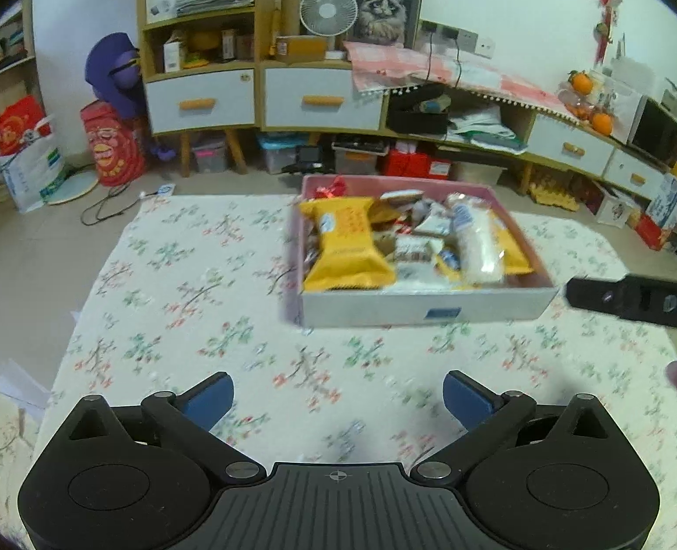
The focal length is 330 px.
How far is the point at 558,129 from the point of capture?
3.051 feet

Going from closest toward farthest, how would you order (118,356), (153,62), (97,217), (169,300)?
(118,356) → (169,300) → (153,62) → (97,217)

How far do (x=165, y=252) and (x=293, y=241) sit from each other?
0.153m

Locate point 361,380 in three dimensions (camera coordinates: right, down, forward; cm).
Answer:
(1.8, 8.4, 25.2)

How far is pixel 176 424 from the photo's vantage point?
7.3 cm

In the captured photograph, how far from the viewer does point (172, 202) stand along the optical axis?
411mm

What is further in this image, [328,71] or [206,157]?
[206,157]

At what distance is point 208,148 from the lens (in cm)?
102.9

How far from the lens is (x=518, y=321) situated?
0.301 meters

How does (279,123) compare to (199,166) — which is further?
(199,166)

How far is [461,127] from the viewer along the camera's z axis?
97.5 cm

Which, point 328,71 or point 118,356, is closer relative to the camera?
point 118,356

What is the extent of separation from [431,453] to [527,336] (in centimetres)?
16.2

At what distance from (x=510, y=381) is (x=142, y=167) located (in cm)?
135.2

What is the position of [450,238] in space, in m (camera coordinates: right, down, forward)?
(0.118, -0.040, 0.328)

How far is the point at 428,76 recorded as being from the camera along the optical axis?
0.847 metres

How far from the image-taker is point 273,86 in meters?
0.860

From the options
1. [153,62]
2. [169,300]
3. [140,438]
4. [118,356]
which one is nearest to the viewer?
[140,438]

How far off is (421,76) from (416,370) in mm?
924

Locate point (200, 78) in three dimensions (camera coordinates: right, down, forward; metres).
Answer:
(-0.418, -0.607, 0.806)

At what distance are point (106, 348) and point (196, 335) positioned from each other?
0.096 m

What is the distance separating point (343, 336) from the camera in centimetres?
28.2

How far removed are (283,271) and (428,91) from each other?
2.807 feet
